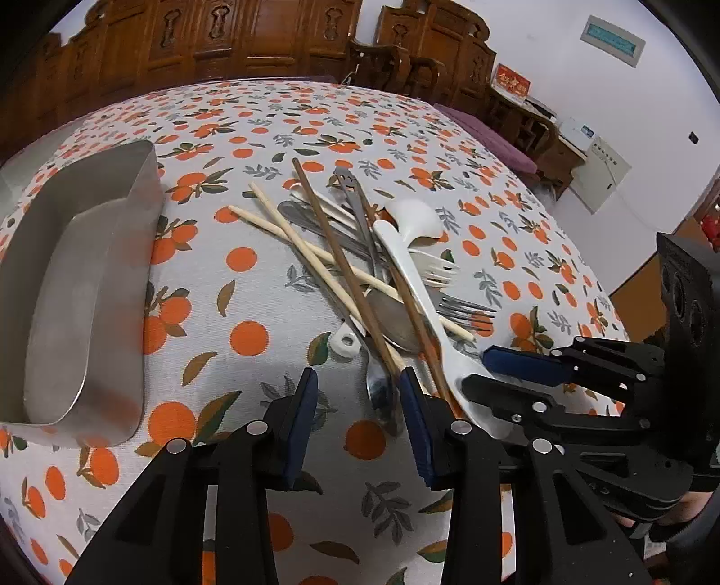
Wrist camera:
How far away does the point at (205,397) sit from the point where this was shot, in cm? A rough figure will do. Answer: 12 centimeters from the camera.
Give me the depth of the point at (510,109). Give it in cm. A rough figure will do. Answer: Roughly 98 centimeters.
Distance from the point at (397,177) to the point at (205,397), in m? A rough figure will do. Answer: approx 0.27 meters
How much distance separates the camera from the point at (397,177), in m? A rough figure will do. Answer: About 0.27 meters.
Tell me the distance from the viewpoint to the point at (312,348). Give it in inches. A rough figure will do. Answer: The camera is 6 inches from the point at (312,348).
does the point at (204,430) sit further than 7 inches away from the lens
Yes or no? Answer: no
